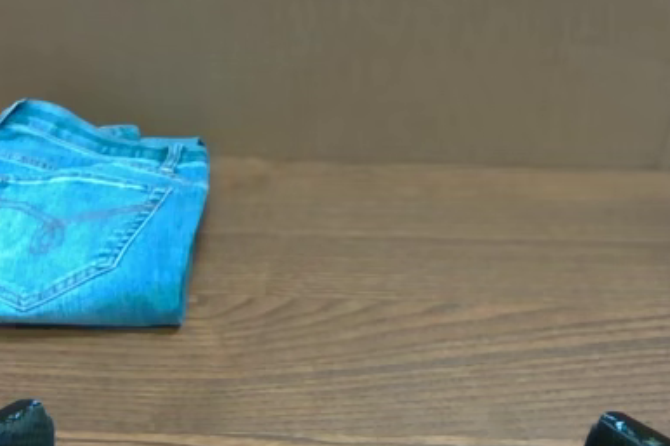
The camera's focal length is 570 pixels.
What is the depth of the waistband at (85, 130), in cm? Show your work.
Real span ≈ 19.5 cm
Edges: (4, 111), (207, 160)
Apparent span = √((207 − 4)² + (160 − 111)²) = 209 px
Distance = focal length × real span / apparent span = 570 × 19.5 / 209 = 53.2 cm
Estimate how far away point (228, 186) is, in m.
0.56
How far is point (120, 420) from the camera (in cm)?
30.6
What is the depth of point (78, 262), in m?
0.37
